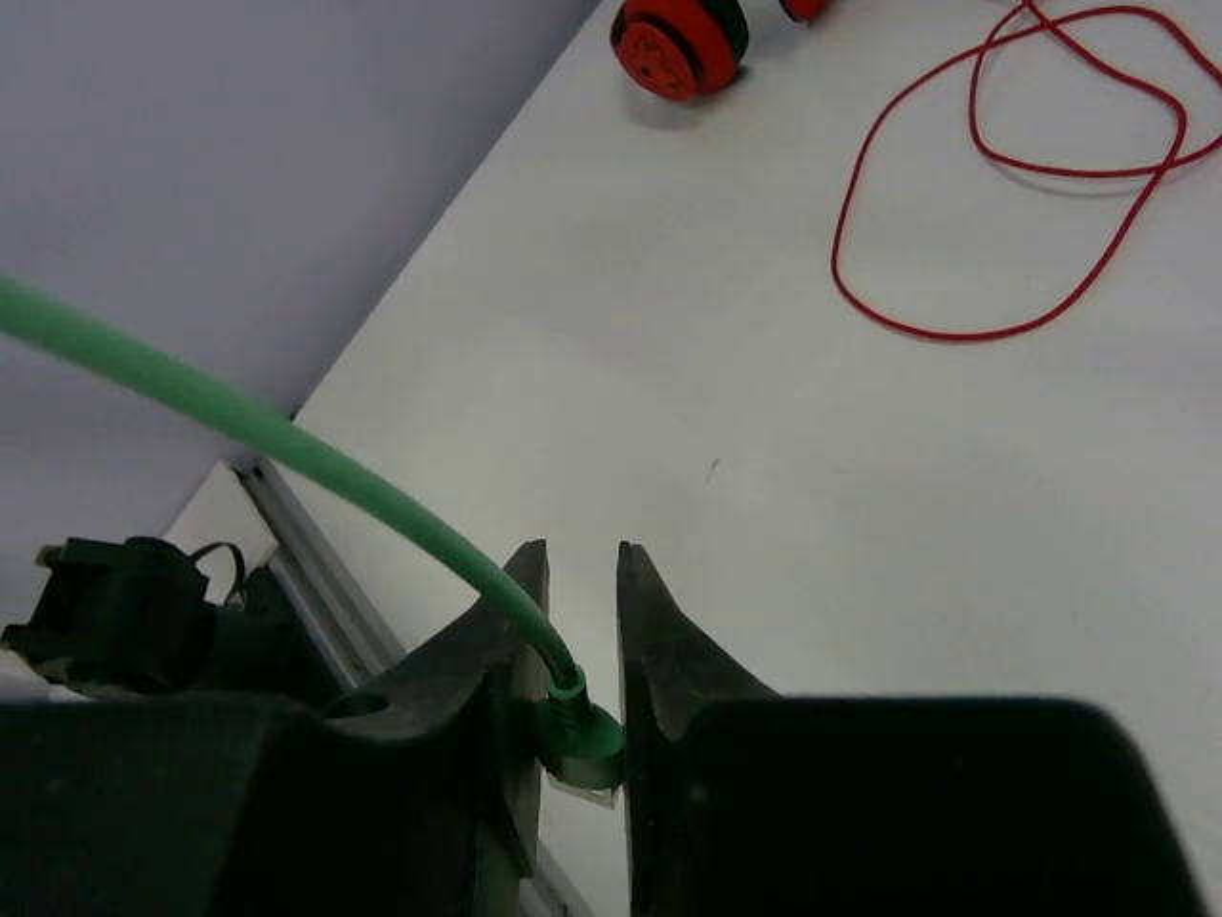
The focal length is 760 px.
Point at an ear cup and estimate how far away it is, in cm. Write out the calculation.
Pixel: (676, 46)
Edges: (615, 50), (743, 50)
Apparent size = 743 - 615 = 128 px
Physical size ≈ 8.7 cm
Distance from the camera = focal length × physical size / apparent size = 760 × 8.7 / 128 = 51.7 cm
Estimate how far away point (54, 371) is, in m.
0.605
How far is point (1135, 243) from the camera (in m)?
0.303
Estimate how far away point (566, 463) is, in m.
0.442
